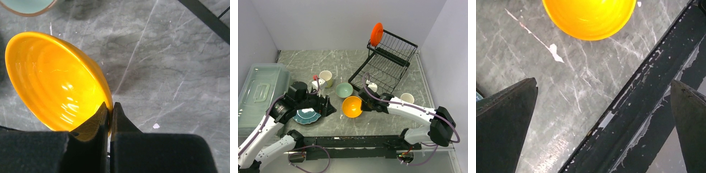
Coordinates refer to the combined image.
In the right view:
Please estimate how far the black arm mounting rail at pixel [653, 88] lies ahead of the gripper tips along its pointing axis.
=> Approximately 141 millimetres.
Must the jaws be moved left so they line up with the black arm mounting rail at pixel [653, 88]? Return a boolean.
=> False
